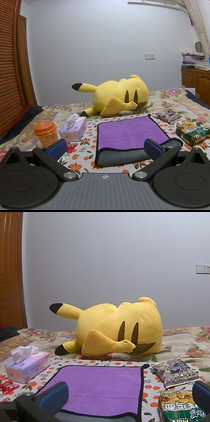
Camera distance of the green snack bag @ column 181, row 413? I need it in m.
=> 0.31
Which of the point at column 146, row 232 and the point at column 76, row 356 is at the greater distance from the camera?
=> point at column 146, row 232
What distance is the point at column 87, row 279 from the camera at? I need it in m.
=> 1.90
